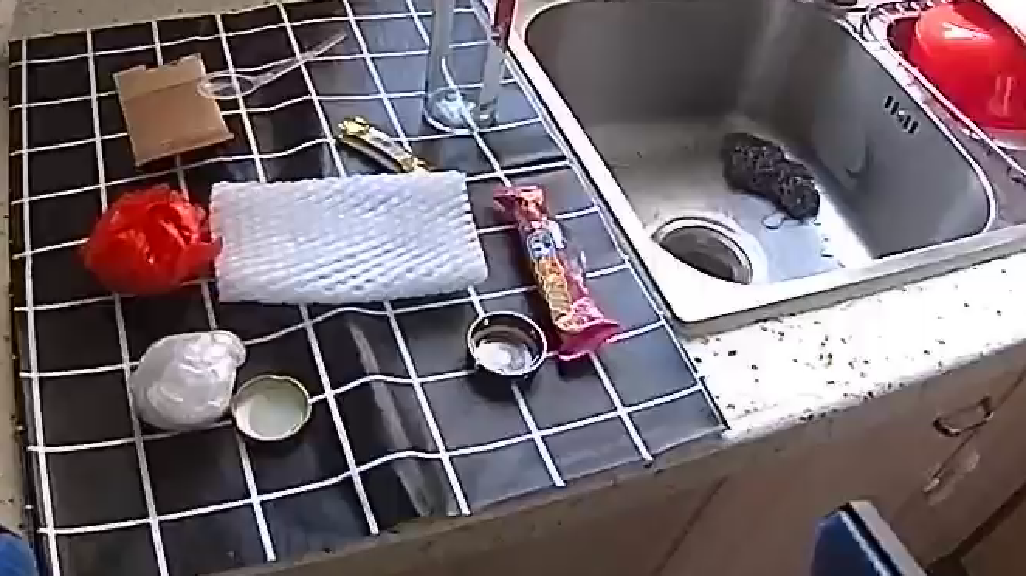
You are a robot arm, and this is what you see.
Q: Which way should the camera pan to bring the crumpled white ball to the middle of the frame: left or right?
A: Left
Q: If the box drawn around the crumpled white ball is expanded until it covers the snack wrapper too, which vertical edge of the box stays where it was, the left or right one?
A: Left
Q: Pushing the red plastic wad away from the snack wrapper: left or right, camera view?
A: Left
